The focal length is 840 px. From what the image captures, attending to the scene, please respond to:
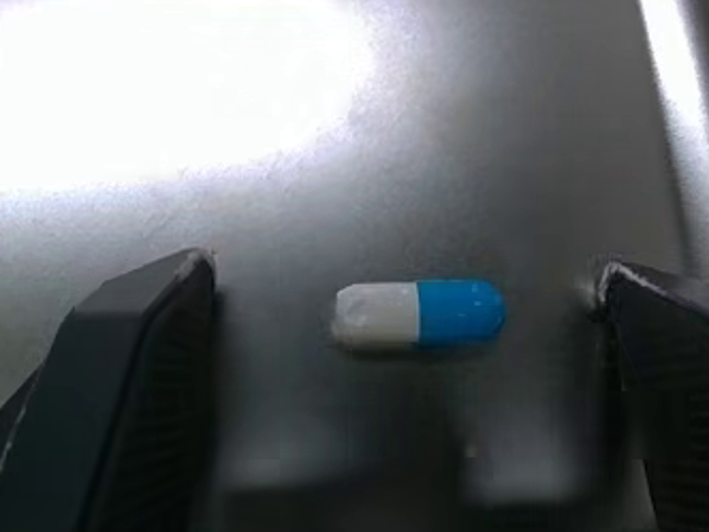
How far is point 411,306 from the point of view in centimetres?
10.1

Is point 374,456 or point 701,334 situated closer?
point 701,334

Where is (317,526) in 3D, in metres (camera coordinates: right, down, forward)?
(-0.005, 0.031, 0.099)

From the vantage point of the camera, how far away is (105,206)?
0.10 m

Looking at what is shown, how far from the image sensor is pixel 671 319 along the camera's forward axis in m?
0.09

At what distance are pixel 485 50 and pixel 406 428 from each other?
0.05m

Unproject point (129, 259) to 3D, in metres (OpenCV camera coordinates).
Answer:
(-0.029, -0.001, 0.104)

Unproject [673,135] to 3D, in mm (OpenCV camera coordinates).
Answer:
(43, -17, 111)

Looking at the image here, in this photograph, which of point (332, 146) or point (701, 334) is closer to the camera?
point (701, 334)

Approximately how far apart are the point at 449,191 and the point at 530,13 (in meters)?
0.03

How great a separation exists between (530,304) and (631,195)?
2.0 centimetres

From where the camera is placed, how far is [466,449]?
0.332 feet

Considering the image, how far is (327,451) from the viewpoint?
3.97 inches

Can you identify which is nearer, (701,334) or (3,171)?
(701,334)

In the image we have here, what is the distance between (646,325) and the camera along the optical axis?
0.301 feet

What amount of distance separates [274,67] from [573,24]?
0.136 ft

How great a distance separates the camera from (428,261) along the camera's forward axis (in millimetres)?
105

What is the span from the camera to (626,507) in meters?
0.10

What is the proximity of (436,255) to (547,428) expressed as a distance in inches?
0.99

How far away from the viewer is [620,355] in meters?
0.10

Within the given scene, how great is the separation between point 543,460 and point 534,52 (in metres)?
0.05
